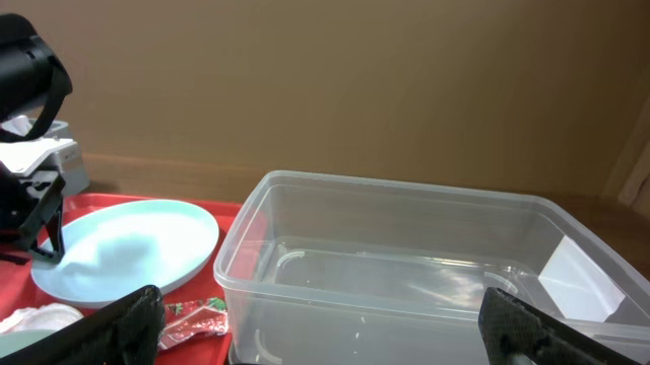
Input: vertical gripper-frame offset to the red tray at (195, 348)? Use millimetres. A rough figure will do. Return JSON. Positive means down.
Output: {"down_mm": 168}
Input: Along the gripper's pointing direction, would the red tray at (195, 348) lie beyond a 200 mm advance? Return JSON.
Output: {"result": false}
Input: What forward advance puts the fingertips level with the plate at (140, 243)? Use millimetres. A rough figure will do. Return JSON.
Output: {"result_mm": 250}
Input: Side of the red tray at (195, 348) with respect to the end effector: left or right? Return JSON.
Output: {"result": "left"}
